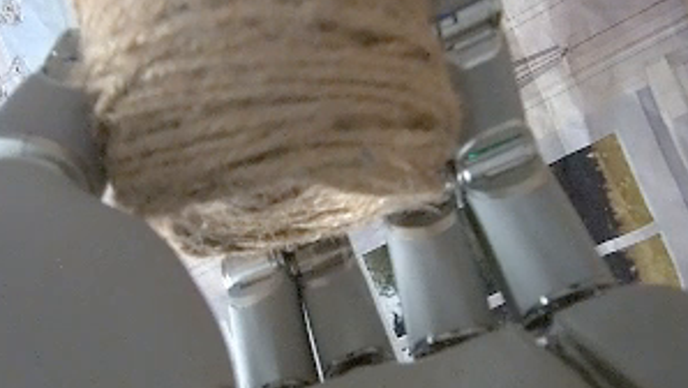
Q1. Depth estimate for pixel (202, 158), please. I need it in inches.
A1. 3.0

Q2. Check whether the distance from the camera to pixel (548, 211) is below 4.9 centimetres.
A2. No

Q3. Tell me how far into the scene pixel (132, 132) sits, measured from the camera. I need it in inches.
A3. 3.0

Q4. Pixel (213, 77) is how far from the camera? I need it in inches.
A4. 2.9

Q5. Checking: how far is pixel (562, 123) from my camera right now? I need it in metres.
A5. 0.503

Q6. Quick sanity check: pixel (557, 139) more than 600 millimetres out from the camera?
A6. No

